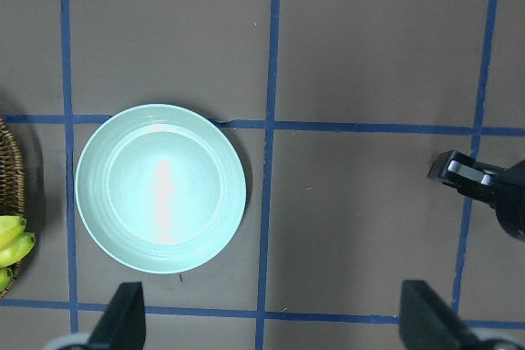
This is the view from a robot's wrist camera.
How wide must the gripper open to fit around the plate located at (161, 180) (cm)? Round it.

20 cm

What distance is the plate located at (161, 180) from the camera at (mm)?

509 mm

